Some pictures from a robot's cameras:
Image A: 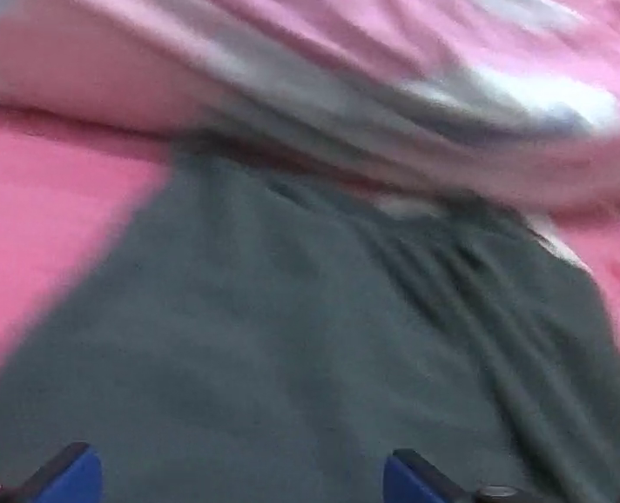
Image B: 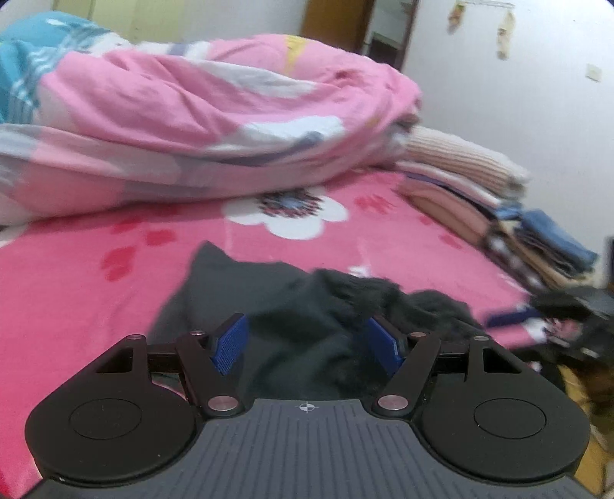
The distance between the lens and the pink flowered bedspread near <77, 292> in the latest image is 9.6 inches.
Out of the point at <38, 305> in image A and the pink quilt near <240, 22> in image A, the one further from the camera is the pink quilt near <240, 22> in image A.
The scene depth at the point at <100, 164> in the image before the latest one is 18.3 inches.
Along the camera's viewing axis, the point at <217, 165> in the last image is 16.5 inches out.
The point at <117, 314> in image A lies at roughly 12.0 inches from the camera.
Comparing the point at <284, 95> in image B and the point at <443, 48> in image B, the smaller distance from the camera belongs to the point at <284, 95> in image B.
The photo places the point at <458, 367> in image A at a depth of 14.6 inches.
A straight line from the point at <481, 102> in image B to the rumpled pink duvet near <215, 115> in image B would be 66.9 inches long.
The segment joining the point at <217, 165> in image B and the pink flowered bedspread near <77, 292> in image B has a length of 10.9 inches.
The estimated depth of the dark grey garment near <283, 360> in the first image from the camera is 12.7 inches.
